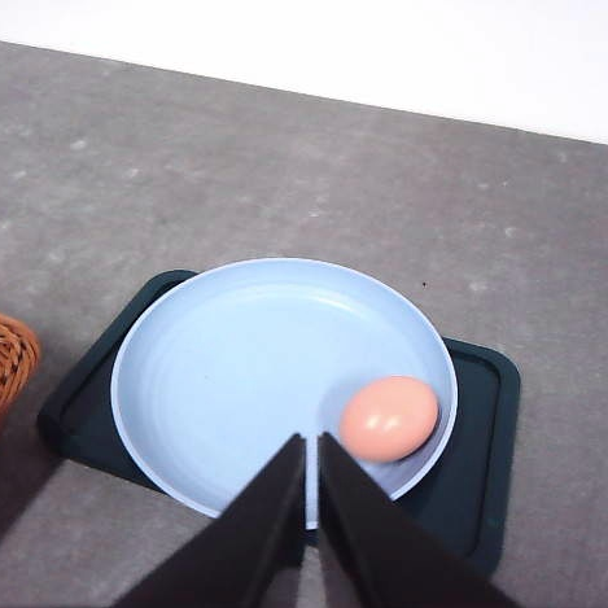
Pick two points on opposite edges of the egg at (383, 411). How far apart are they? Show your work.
Actual size ~ 4.4 cm
Edge pixels: (366, 385), (412, 454)
Size in the image = sqrt((412 - 366)**2 + (454 - 385)**2) = 83 px
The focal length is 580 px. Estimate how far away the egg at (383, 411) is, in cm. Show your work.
Depth = focal length * actual size / size in the image = 580 * 4.4 / 83 = 30.7 cm
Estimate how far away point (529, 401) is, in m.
0.37
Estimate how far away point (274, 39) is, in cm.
66.4
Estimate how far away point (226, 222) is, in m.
0.50
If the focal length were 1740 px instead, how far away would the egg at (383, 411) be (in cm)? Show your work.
Depth = focal length * actual size / size in the image = 1740 * 4.4 / 83 = 92.2 cm
